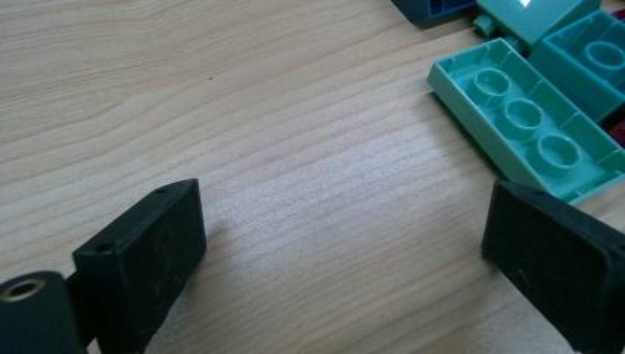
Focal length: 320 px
| the mint flat brick at pixel (524, 129) camera range | 0.103 m |
| the surface at (345, 89) camera range | 0.128 m |
| the surface at (241, 294) camera range | 0.092 m |
| the surface at (496, 316) camera range | 0.090 m |
| the surface at (358, 188) camera range | 0.108 m |
| the surface at (126, 22) camera range | 0.146 m |
